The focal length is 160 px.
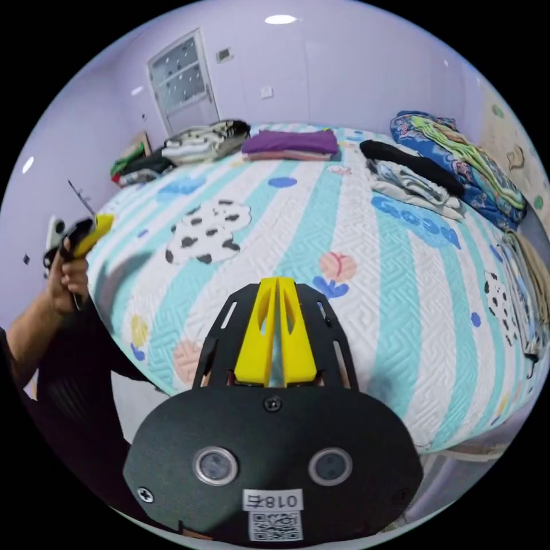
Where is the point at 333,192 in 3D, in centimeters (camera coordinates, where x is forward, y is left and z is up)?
(30.2, -11.9, 18.6)

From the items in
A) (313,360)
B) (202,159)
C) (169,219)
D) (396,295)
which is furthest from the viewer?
(202,159)

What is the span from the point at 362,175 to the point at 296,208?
0.871 feet

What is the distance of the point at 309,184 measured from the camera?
32.7cm

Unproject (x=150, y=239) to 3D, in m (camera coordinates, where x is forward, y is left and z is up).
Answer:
(0.274, 0.271, 0.088)

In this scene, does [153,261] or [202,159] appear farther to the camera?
[202,159]

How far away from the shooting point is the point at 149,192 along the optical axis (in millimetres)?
445

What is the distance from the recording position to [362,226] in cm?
23.9

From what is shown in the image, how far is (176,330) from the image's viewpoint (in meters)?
0.166

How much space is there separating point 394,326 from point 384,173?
353 mm

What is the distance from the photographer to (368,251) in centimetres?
20.9

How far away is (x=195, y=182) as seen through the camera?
0.419 metres

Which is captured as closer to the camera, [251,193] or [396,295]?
[396,295]

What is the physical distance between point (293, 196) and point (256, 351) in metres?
0.311

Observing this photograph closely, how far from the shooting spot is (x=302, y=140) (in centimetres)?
40.4

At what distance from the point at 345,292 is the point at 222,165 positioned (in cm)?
58.2

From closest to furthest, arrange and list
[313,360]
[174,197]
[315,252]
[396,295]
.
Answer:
[313,360] < [396,295] < [315,252] < [174,197]

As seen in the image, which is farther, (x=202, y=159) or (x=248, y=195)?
(x=202, y=159)

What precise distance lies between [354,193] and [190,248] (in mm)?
346

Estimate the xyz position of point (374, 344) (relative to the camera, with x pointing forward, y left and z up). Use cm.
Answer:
(13.9, -10.0, -6.5)

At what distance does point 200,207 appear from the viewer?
315 millimetres

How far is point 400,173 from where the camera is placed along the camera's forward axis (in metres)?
0.254

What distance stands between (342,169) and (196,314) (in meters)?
0.490
